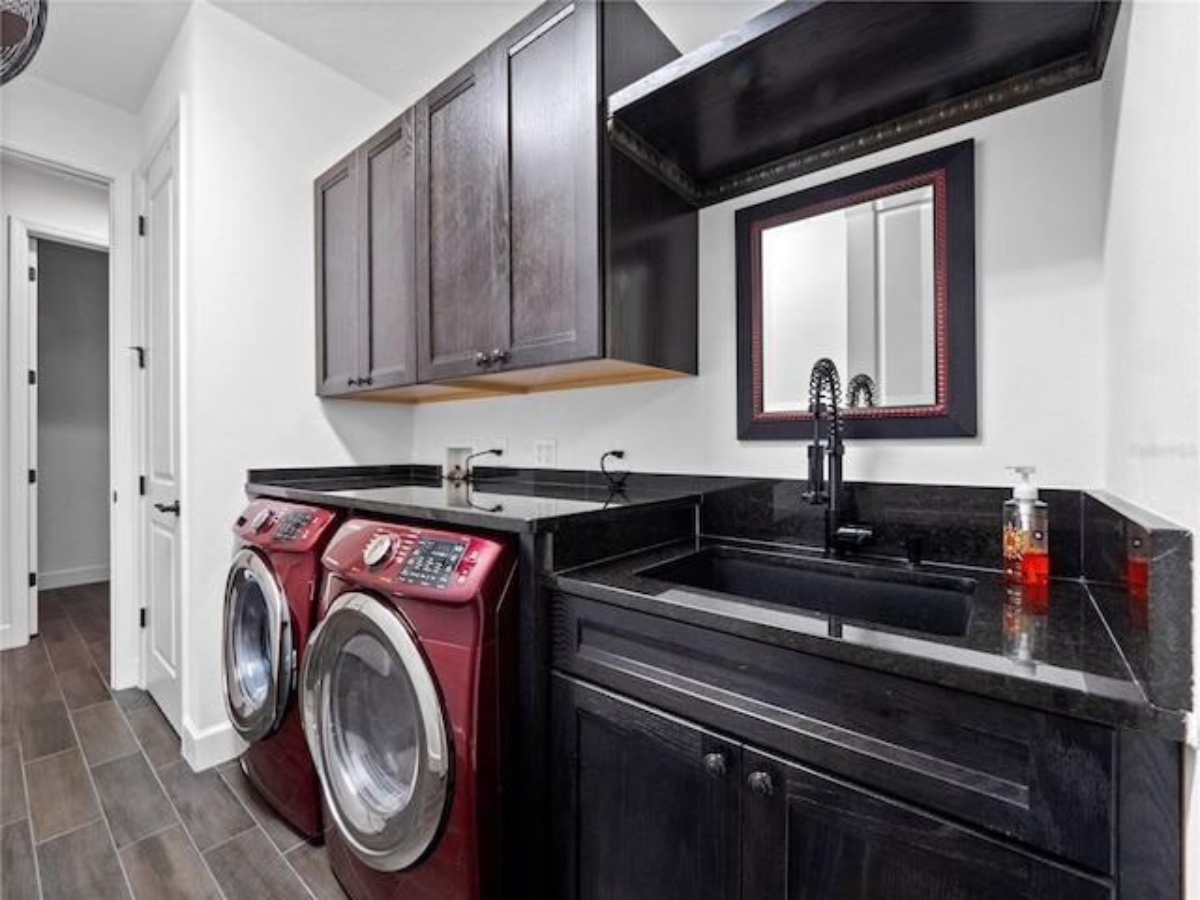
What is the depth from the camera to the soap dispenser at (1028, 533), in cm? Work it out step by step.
Edge pixels: (1025, 465), (1025, 584)
Actual span parallel to the image plane: about 23.1 cm
Span in the image = 584 - 465 = 119 px
Focal length: about 560 px
Depth = focal length * actual span / span in the image = 560 * 23.1 / 119 = 108.7 cm
